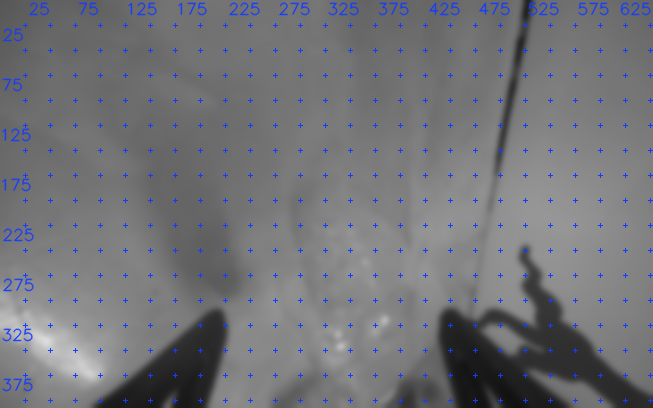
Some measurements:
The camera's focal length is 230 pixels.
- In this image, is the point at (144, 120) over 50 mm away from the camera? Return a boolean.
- true
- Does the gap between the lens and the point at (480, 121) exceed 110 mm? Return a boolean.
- true
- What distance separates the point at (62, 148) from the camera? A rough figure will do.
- Seen from the camera, the point at (62, 148) lies at a depth of 64 mm.
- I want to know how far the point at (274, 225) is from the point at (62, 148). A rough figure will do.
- The actual distance between the point at (274, 225) and the point at (62, 148) is close to 70 mm.
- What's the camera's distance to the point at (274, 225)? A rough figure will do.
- The estimated depth of the point at (274, 225) from the camera is 106 mm.
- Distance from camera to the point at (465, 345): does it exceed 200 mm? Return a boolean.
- false
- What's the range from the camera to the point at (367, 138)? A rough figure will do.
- The camera is separated from the point at (367, 138) by 117 mm.
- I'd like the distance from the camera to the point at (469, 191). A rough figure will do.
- Measured from the camera, the point at (469, 191) is 190 mm away.
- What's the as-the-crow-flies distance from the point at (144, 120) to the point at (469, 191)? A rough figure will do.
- The point at (144, 120) and the point at (469, 191) are 212 mm apart.
